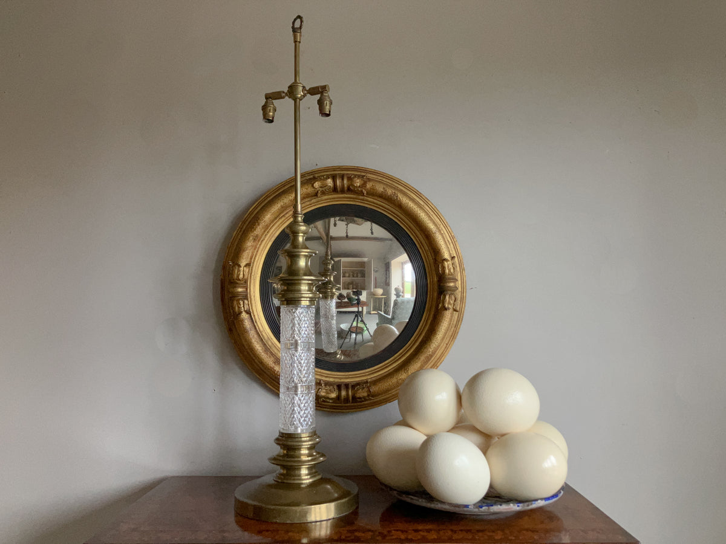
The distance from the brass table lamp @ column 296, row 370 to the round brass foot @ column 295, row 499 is 0.23 m.
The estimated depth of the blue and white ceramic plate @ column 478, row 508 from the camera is 1.31 m.
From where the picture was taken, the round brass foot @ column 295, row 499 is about 1.35 m away.
